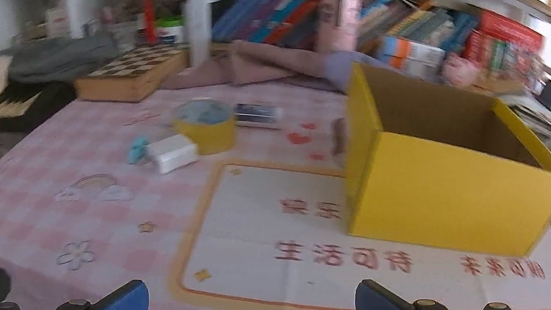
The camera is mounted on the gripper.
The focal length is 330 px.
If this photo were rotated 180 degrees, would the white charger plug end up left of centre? no
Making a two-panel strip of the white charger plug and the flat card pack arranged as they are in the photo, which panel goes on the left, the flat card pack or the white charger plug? the white charger plug
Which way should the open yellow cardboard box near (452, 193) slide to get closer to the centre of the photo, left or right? left
